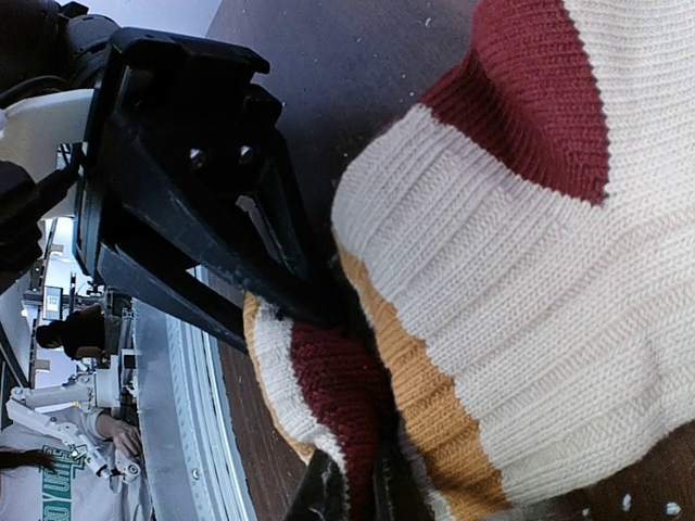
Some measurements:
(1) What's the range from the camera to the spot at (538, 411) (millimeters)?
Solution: 57 millimeters from the camera.
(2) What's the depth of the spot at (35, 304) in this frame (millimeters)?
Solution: It's roughly 2499 millimeters from the lens.
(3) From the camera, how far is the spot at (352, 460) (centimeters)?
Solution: Somewhere near 7.2 centimeters.
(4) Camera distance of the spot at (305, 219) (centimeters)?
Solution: 12.4 centimeters, roughly.
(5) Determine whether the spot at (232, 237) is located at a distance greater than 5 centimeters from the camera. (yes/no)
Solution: yes
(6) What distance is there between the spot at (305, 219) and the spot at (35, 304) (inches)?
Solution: The distance is about 149.0 inches.
